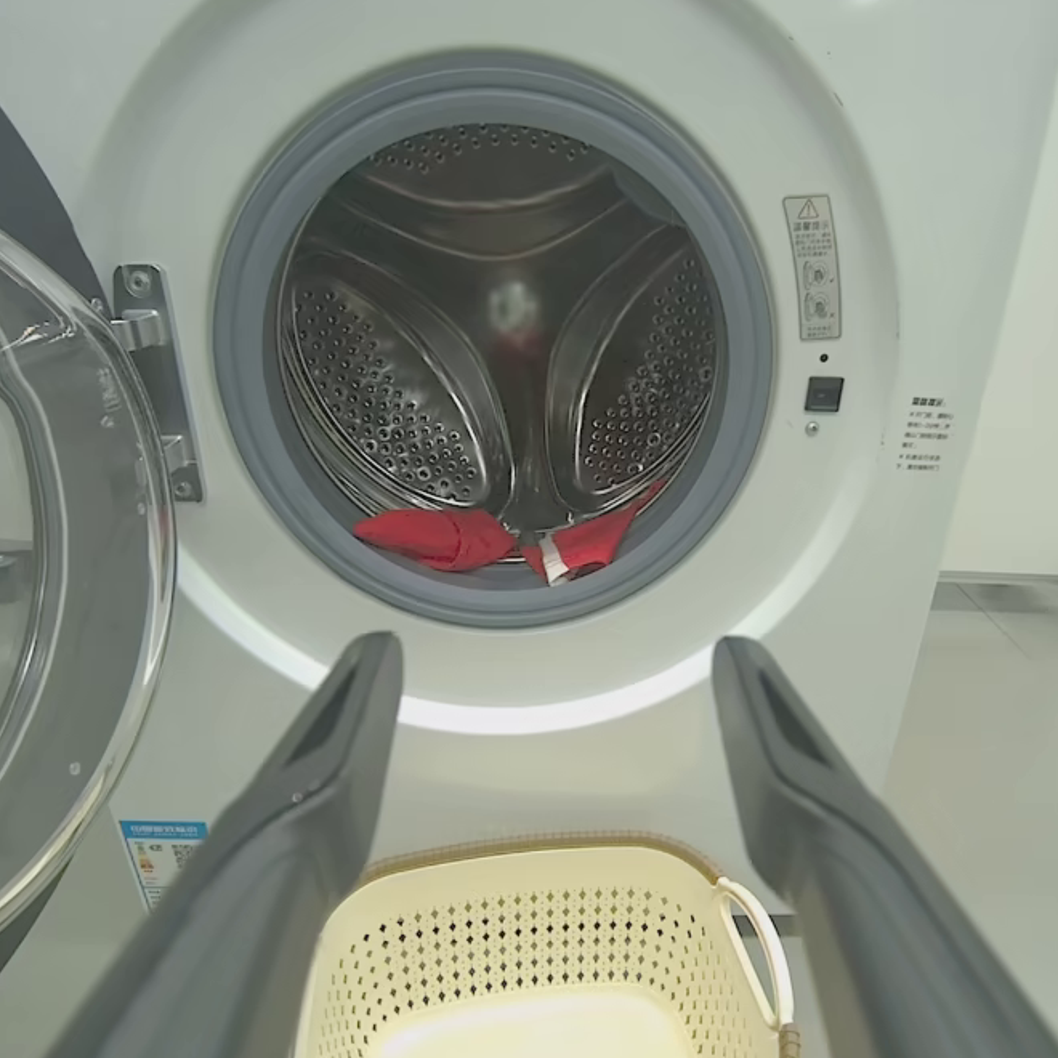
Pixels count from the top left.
### Taking horizontal pixel position as a number rising toward the right, does the grey rubber seal score lower than the metal latch?
No

### In the camera view, does sliding the metal latch away from the grey rubber seal mean moving it left or right?
Left

### Which has less clearance from the photo's bottom edge, the grey rubber seal or the metal latch?
The metal latch

